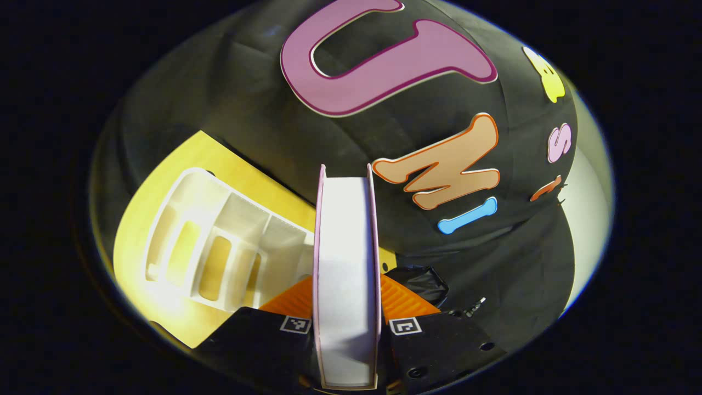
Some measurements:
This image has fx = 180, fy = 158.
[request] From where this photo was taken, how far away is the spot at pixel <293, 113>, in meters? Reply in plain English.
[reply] In this image, the depth of the spot at pixel <293, 113> is roughly 0.325 meters.
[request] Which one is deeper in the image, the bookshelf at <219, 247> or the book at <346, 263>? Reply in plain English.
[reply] Of the book at <346, 263> and the bookshelf at <219, 247>, the one sitting further away is the bookshelf.
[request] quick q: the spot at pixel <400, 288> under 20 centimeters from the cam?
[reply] Yes
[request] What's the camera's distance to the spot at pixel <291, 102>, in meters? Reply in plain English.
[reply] Looking through the camera, the spot at pixel <291, 102> is about 0.304 meters away.
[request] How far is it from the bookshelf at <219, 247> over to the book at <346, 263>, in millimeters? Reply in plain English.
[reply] Measured point to point, the bookshelf at <219, 247> and the book at <346, 263> are 403 millimeters apart.
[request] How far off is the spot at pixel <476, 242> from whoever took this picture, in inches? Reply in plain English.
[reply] From the viewpoint of this photo, the spot at pixel <476, 242> is 32.2 inches away.
